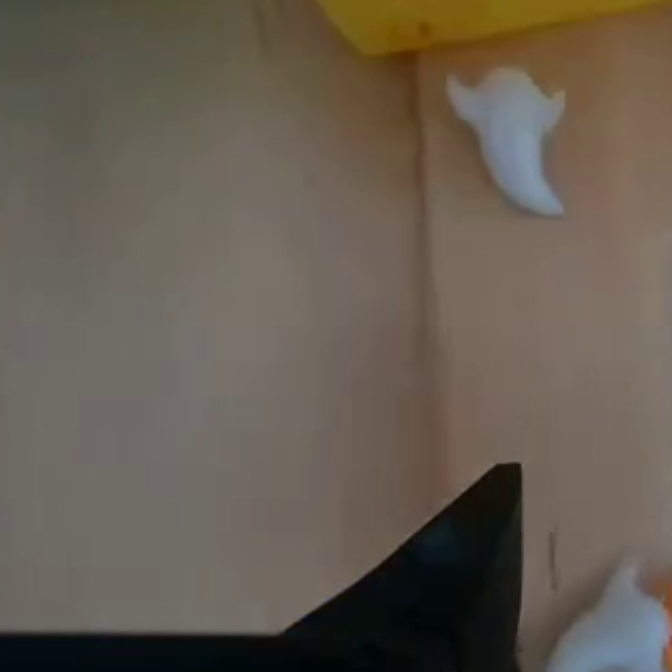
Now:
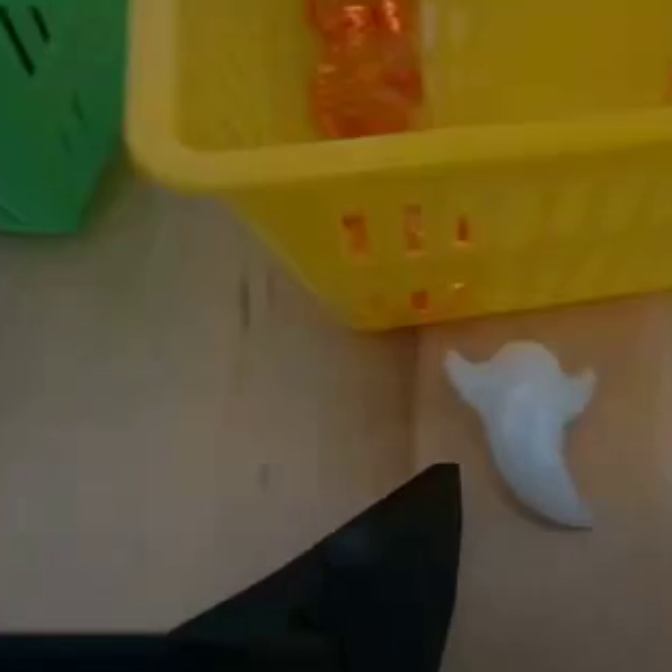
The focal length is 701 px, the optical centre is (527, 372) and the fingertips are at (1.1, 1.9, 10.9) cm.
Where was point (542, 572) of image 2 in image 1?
[526, 250]
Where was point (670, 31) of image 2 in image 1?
out of view
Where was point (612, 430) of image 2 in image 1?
[580, 142]
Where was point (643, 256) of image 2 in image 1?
out of view
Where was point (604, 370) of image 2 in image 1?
[572, 89]
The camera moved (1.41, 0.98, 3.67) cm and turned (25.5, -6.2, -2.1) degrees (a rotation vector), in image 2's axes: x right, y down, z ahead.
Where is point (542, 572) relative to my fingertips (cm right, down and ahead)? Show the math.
Same point in image 1: (526, 250)
Lens distortion: small
With the camera's turn undone = (526, 250) rotated by (-25.5, 6.2, 2.1) degrees = (603, 570)
Shift in x = 603 − 542 = 61 px
Pixels from centre = 603 − 527 = 76 px
Depth = (focal length × move right − pixels from centre × move ahead) / shift = (701 × 1.41 − 76 × 3.67) / 61 = (988.41 − 278.92) / 61 = 709.49 / 61 = 11.6 cm
Right of the camera = (x − centre x) × depth / focal length = (542 − 527) × 11.6 / 701 = 0.2 cm
Down from the camera = (y − centre y) × depth / focal length = (572 − 372) × 11.6 / 701 = 3.3 cm
Offset = (right, down, depth) − fingertips = (0.2, 3.3, 11.6) − (1.1, 1.9, 10.9) = (-0.9, 1.4, 0.7) cm
Would the fingertips close on that exact spot? maybe
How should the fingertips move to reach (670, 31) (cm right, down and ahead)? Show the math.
Same point in image 1: out of view, so can't triangulate
Estimated depth ≈ 16.2 cm
Right of the camera = (x − centre x) × depth / focal length = (670 − 527) × 16.2 / 701 = 3.3 cm
Down from the camera = (y − centre y) × depth / focal length = (31 − 372) × 16.2 / 701 = -7.9 cm
Offset = (right, down, depth) − fingertips = (3.3, -7.9, 16.2) − (1.1, 1.9, 10.9) = (2.2, -9.8, 5.3) cm
Would the fingertips close on that exact spot? no
